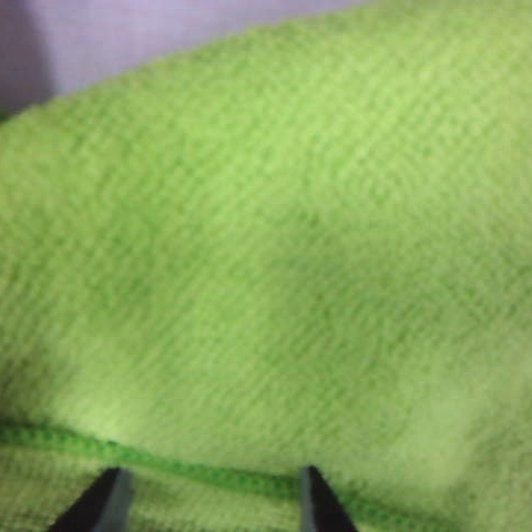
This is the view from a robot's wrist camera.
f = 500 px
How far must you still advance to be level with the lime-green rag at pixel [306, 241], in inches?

0.6 inches.

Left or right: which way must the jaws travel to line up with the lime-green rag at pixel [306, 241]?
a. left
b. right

b

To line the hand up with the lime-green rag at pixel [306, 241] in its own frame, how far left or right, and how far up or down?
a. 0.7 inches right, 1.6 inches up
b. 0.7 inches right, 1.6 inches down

a

